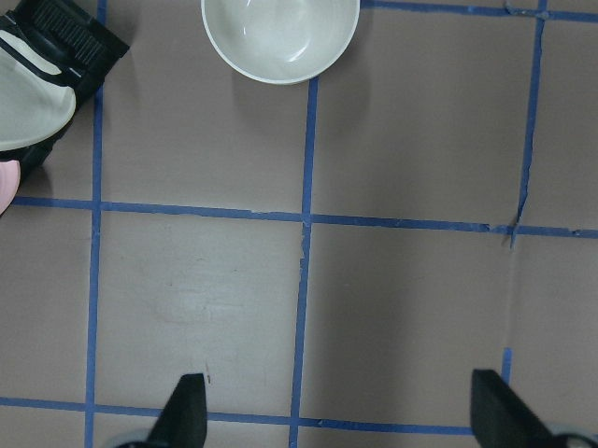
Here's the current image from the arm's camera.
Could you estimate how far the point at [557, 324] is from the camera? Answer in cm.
49.5 centimetres
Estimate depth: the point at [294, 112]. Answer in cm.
48.4 centimetres
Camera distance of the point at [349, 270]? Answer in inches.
19.5 inches
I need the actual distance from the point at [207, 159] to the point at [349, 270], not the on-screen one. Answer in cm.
20.5 centimetres
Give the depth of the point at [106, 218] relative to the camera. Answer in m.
0.495 metres
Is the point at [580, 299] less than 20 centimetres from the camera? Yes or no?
No
